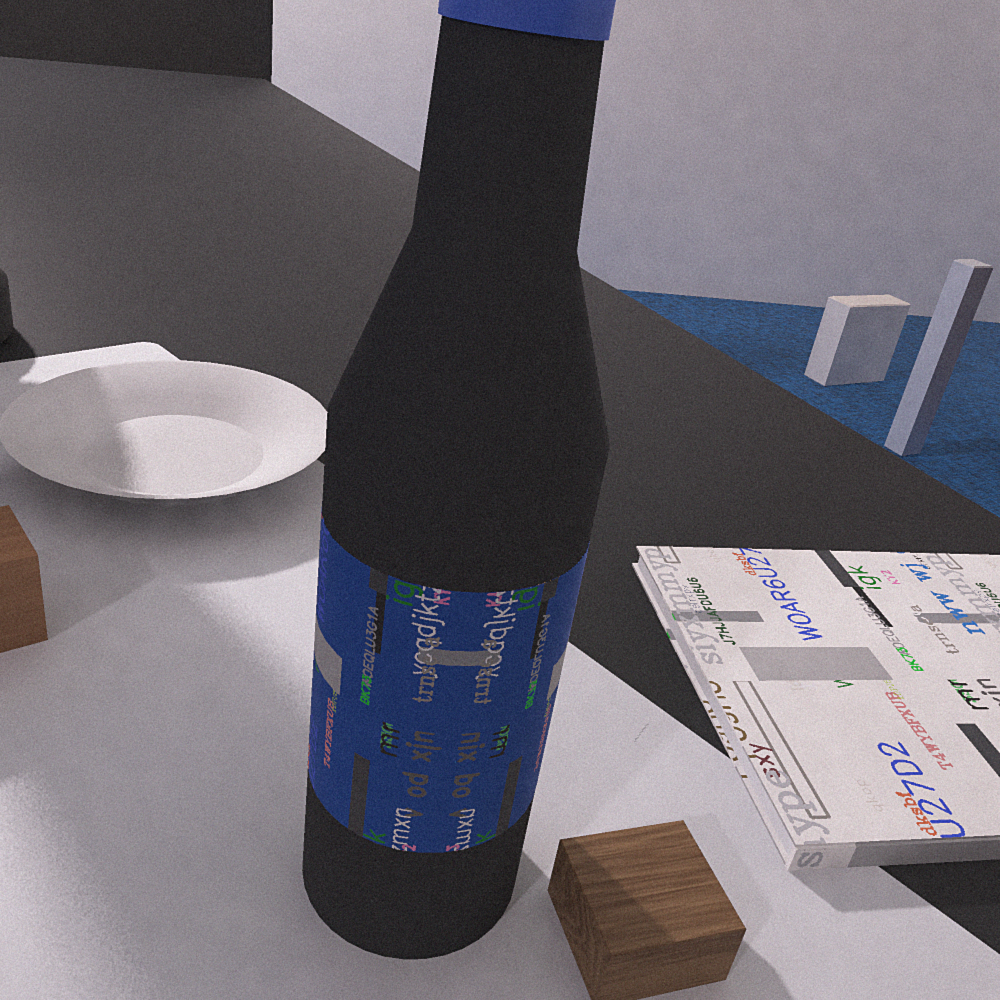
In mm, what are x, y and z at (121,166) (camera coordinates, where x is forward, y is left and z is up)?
(936, 371, 327)

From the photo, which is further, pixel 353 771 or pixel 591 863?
pixel 591 863

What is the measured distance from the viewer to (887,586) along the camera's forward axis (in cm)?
41.9

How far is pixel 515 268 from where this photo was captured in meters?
0.17

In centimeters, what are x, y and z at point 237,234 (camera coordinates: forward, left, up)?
(78.8, 21.7, 21.9)

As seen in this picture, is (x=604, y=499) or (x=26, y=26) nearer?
(x=604, y=499)

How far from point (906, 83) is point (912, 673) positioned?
3.36 metres

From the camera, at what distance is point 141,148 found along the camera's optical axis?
1.02 m

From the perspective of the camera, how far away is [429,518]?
0.18 m

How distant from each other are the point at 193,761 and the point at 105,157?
2.783ft

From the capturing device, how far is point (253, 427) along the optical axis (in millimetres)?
477

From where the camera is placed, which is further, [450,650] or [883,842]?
[883,842]

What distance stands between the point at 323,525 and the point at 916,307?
12.505ft

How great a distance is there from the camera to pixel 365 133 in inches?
116.32

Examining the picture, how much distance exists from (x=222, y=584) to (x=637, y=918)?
20.7 centimetres

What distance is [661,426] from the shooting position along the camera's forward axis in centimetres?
56.4

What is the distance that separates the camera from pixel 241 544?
0.40m

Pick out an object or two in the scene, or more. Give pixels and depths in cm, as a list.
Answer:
- bottle [459,497]: 17.7 cm
